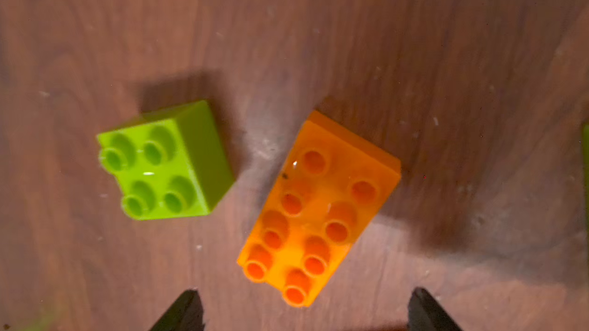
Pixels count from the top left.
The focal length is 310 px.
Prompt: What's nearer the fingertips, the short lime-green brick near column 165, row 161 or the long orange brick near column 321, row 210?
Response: The long orange brick.

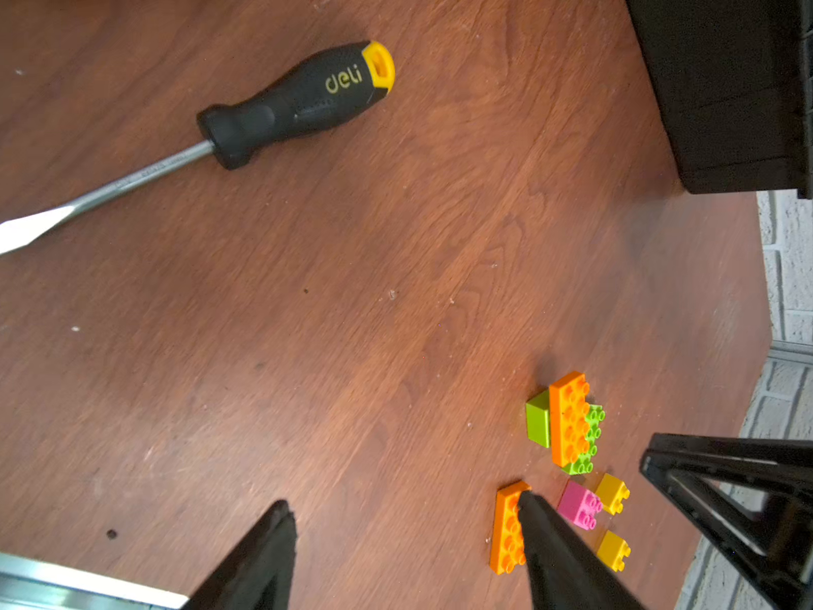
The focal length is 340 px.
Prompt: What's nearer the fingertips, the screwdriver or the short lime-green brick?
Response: The screwdriver.

